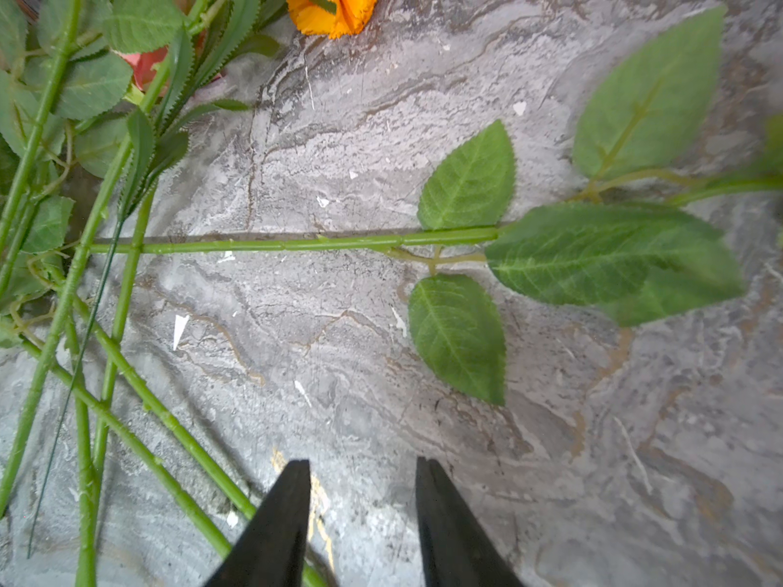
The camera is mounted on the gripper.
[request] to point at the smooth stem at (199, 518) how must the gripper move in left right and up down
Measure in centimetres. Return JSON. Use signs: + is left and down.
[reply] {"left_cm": 8, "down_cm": 7}
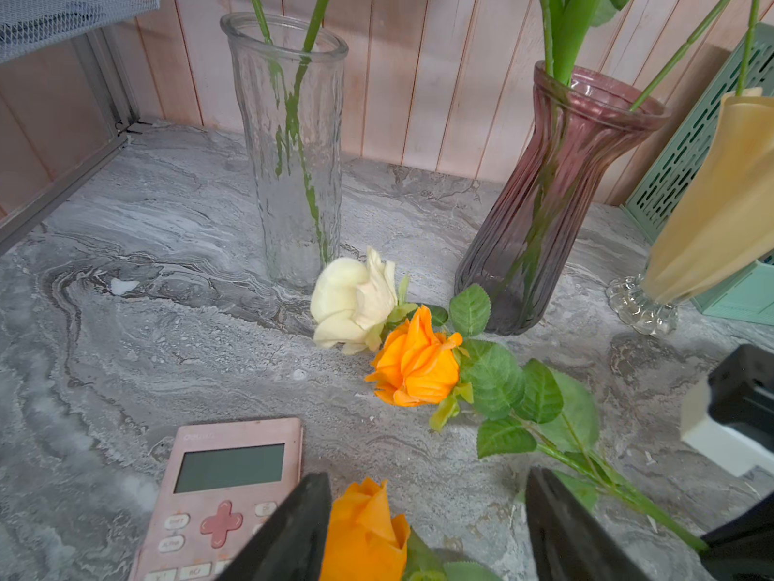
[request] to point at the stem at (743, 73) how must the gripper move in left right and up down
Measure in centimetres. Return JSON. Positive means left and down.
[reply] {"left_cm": -27, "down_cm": -12}
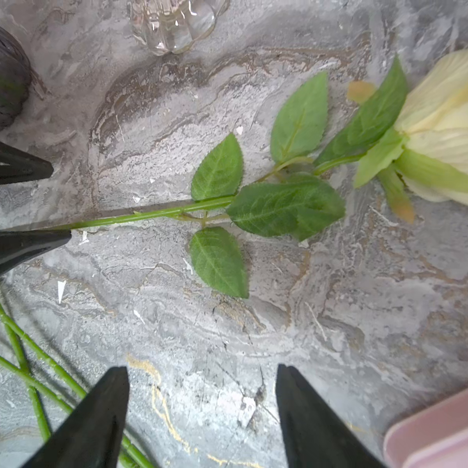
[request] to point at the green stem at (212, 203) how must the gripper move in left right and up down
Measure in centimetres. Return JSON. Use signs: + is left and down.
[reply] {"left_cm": 0, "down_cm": -2}
